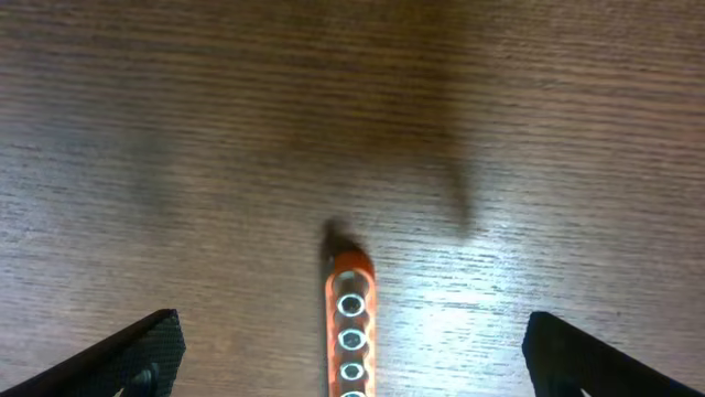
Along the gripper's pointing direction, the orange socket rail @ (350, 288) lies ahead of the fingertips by 16 mm.
